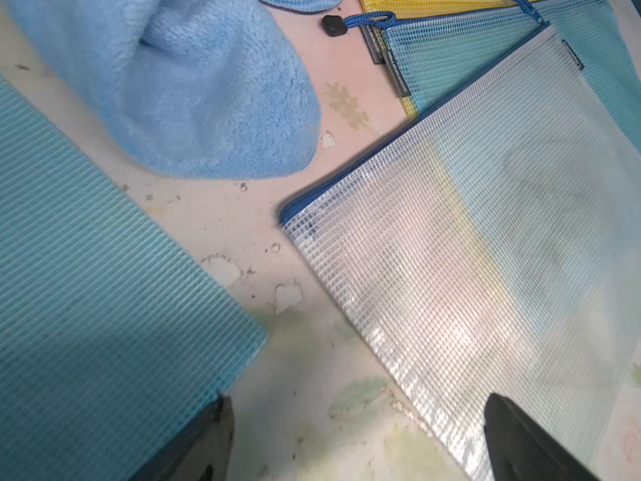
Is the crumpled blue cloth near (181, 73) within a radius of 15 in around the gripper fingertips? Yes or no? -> yes
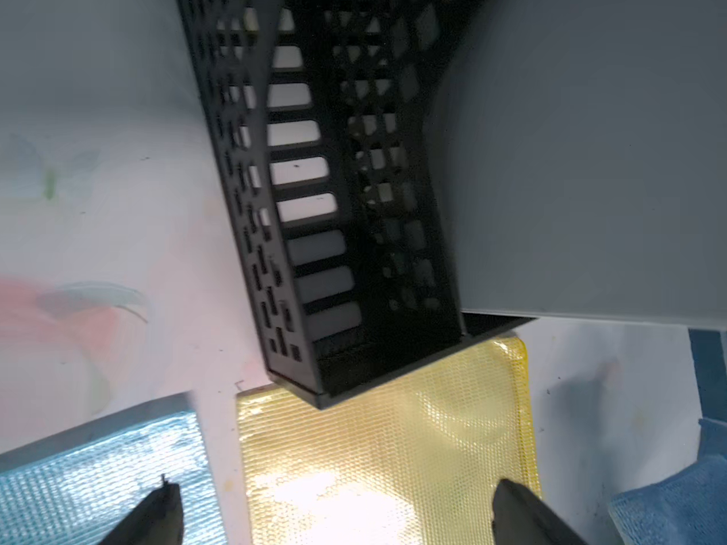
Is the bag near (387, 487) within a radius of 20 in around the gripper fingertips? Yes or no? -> yes
